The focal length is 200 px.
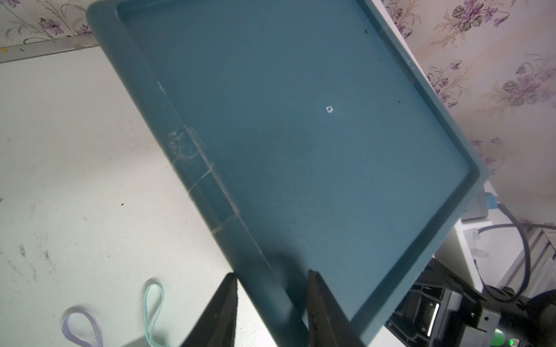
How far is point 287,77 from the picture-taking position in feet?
0.410

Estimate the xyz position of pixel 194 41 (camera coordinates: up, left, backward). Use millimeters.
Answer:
(70, 48, -111)

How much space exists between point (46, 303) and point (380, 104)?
1.331 feet

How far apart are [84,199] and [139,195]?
0.064 metres

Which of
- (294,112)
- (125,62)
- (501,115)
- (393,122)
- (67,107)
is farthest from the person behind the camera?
(501,115)

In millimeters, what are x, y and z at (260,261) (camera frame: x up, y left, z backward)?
(-36, 8, -88)

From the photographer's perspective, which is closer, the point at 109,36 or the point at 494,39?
the point at 109,36

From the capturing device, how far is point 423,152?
5.87 inches

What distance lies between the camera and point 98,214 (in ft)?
0.863

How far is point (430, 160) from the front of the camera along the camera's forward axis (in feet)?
0.492

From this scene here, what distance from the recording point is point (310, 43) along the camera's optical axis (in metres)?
0.138

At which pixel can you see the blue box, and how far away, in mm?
[303, 118], 122 mm

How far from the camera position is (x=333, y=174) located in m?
0.120

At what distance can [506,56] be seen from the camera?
0.472 m

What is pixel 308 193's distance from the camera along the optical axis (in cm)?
11.1

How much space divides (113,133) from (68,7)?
7.44 inches

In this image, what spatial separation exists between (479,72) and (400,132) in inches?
24.19

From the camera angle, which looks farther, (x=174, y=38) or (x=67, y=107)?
(x=67, y=107)
